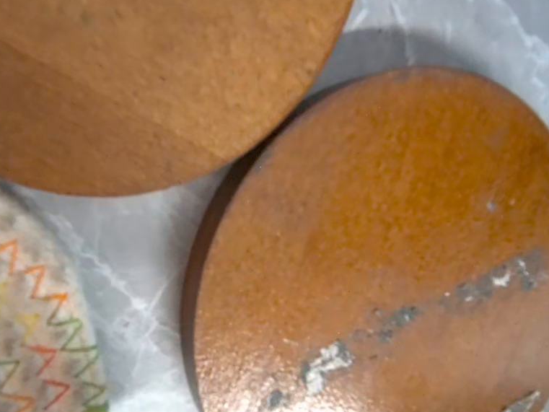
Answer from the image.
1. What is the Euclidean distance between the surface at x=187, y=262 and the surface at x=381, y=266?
1.8 in
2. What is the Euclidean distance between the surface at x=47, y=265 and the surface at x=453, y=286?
3.9 in
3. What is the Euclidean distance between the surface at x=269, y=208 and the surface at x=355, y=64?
1.6 in
